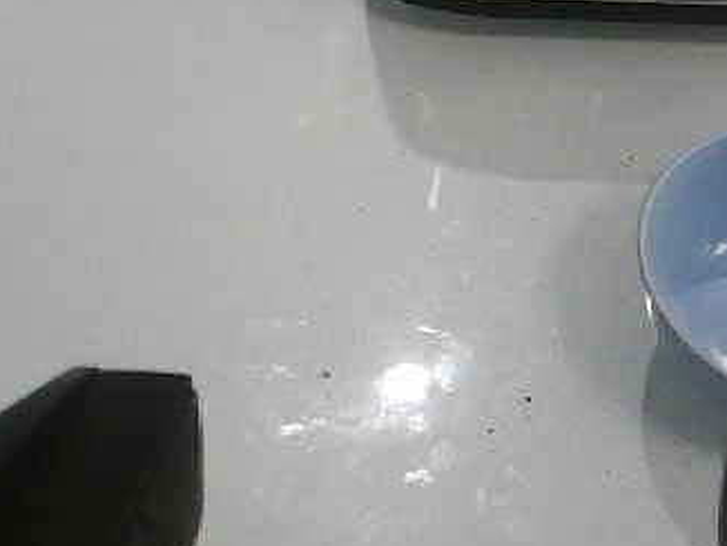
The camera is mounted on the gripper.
nearer the camera? the point at (337, 45) or the point at (536, 469) The point at (536, 469).
nearer the camera? the point at (94, 301) or the point at (402, 52) The point at (94, 301).
Find the depth of the point at (331, 30). No need to be exact. Say it as you would aloud. Five hundred forty-six millimetres.
does the point at (188, 148) sit further than 900 millimetres away from the lens No.
Where along the depth axis is the point at (447, 154), counting from the camera? No need to be exact. Say it as you would aloud. Four hundred ninety-one millimetres.
Not the pixel distance, the real one: how far is the point at (447, 154) from the point at (188, 148)? No need to be exact. Say it as you would aloud. One hundred seventeen millimetres.
